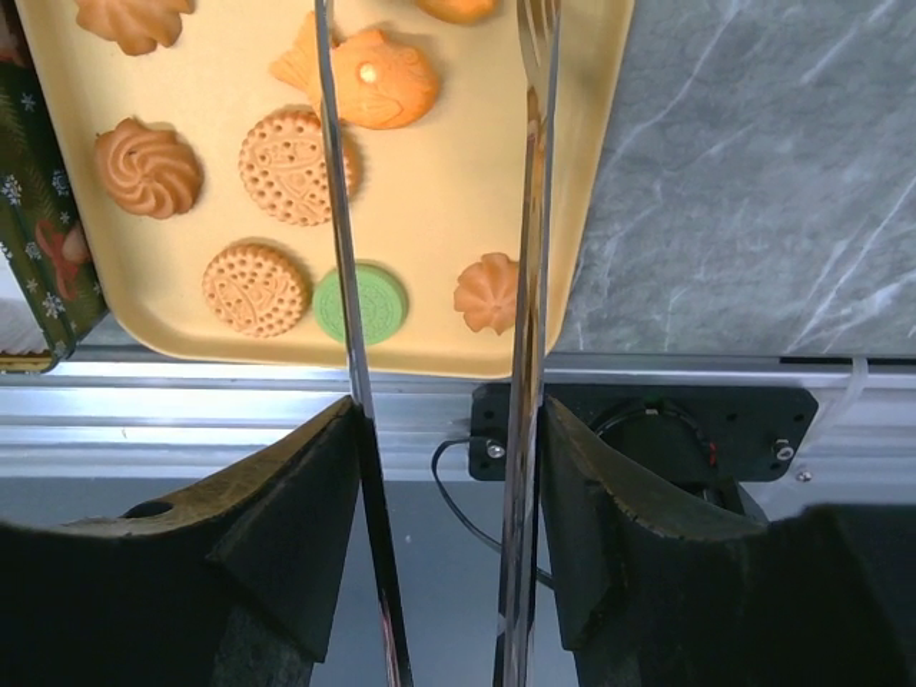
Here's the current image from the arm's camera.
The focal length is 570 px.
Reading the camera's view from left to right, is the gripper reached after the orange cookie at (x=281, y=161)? yes
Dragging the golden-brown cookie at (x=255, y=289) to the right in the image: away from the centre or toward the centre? toward the centre
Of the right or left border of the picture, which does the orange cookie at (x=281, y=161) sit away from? right
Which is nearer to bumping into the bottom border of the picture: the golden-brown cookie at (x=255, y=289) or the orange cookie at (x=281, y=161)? the golden-brown cookie
